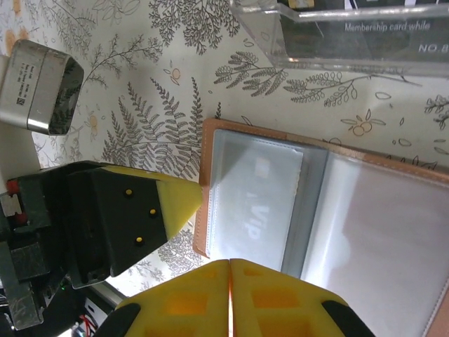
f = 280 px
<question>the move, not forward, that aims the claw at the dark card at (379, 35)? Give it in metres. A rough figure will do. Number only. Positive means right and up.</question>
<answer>[0.06, 0.07]</answer>
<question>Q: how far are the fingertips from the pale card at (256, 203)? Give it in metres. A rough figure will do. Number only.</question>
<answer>0.07</answer>
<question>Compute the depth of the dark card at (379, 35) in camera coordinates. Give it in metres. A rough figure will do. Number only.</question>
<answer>0.11</answer>
